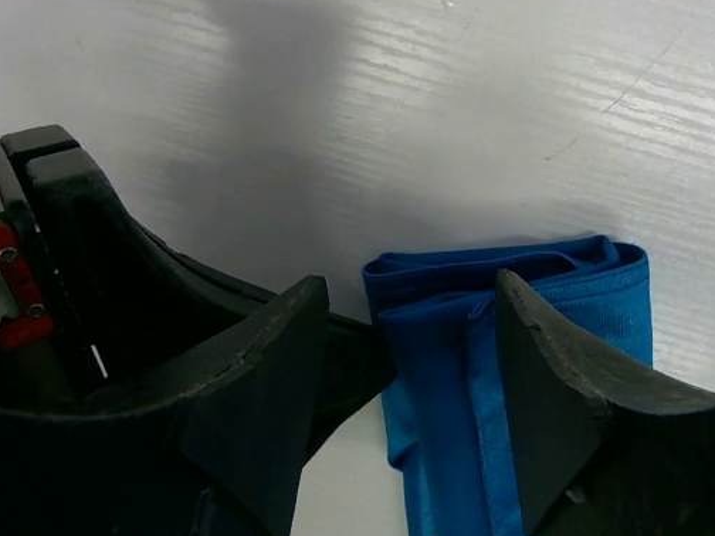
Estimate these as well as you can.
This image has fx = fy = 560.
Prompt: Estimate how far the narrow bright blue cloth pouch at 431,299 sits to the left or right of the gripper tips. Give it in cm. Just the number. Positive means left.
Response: -0.6

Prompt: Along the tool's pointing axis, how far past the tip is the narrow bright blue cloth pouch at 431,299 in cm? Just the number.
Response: 1.1

